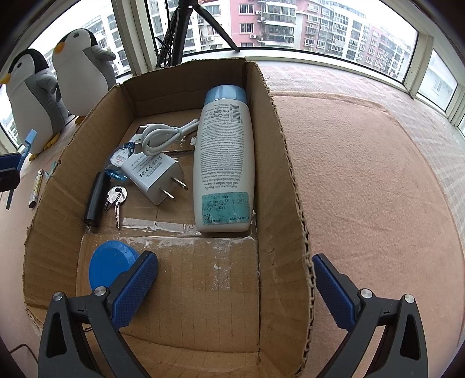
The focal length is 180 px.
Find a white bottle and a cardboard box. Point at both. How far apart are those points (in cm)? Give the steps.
White bottle: pixel (223, 155), depth ≈ 10.6 cm
Cardboard box: pixel (228, 305), depth ≈ 8.7 cm
Offset across the image ≈ 8.4 cm
Depth offset = 10.6 − 8.7 = 1.9 cm
Total distance = √(offset across the image² + depth offset²) = √(8.4² + 1.9²) = 8.6 cm
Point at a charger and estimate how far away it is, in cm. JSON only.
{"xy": [155, 175], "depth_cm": 10.8}
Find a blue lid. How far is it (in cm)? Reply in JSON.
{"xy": [113, 257], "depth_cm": 9.1}
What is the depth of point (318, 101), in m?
0.18
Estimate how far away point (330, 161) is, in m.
0.14
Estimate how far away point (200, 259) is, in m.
0.10
